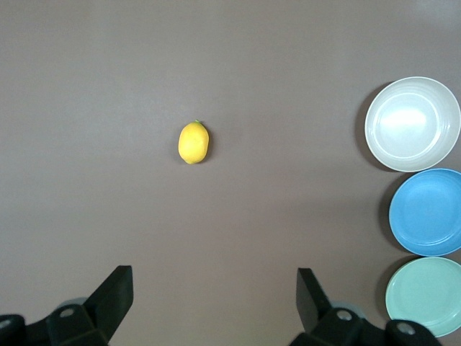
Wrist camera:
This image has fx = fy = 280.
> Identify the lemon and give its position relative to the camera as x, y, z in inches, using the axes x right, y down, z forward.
-3.1, -3.0, 22.5
